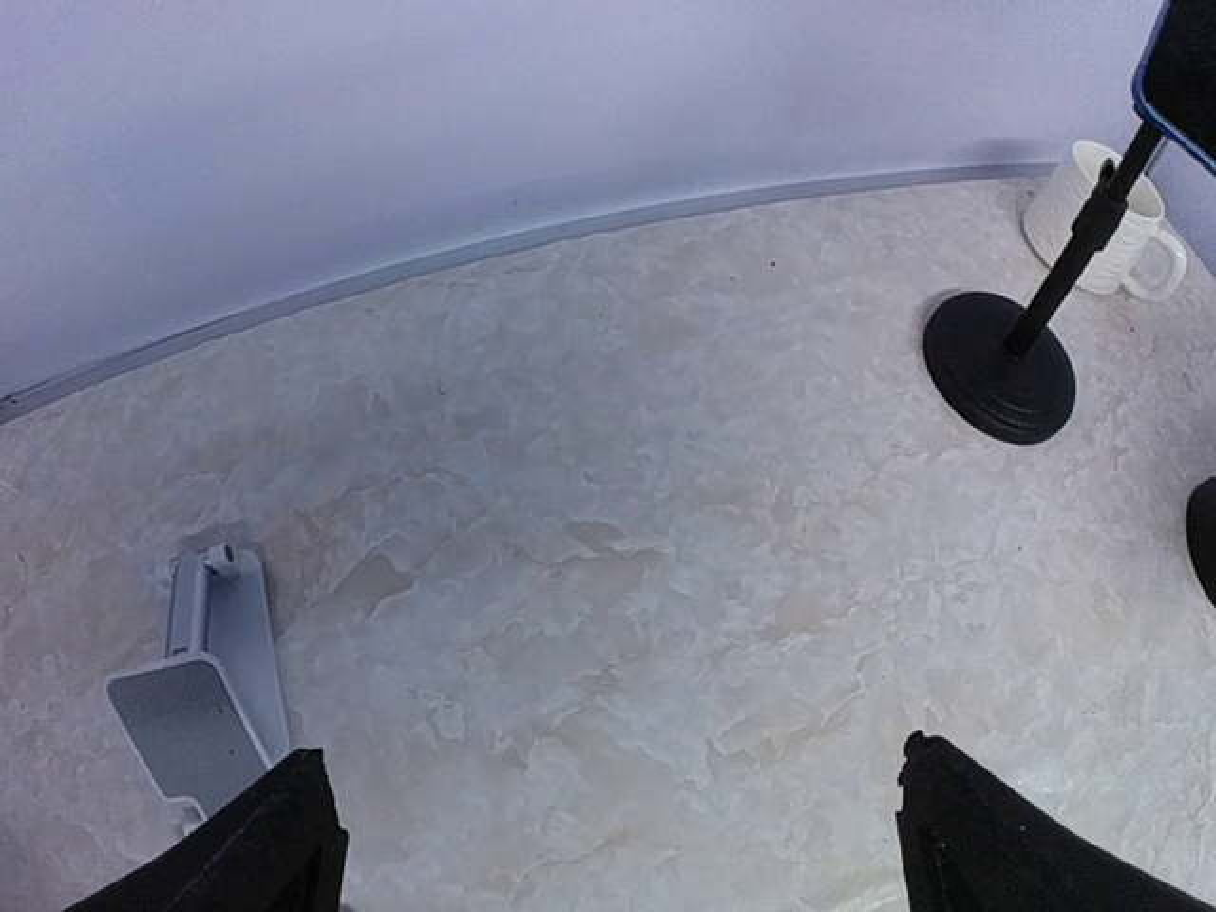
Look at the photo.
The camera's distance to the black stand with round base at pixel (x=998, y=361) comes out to 0.366m.
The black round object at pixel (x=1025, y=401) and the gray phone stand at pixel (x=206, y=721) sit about 0.462m from each other.
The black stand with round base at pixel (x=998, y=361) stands 0.153m high.
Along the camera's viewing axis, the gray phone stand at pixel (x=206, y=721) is 0.230m out.
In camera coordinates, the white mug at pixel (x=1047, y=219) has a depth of 0.420m.
